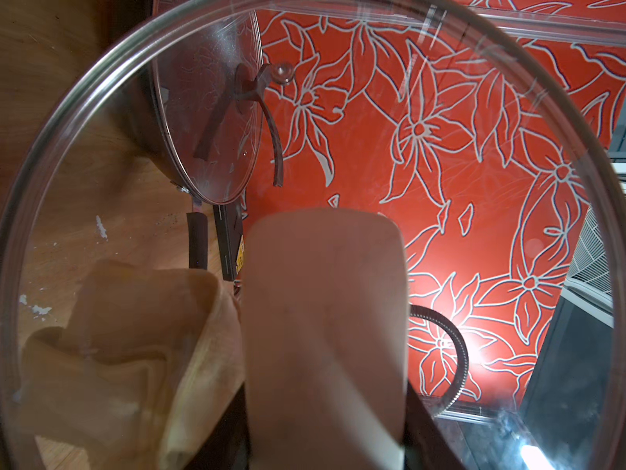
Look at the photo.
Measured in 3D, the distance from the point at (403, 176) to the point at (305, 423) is 27 inches.
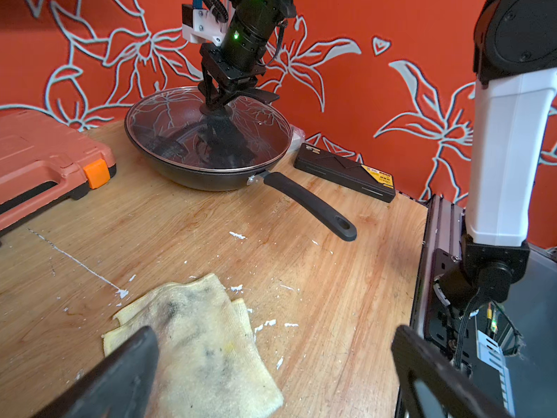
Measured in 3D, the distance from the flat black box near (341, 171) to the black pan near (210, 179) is 13 inches.
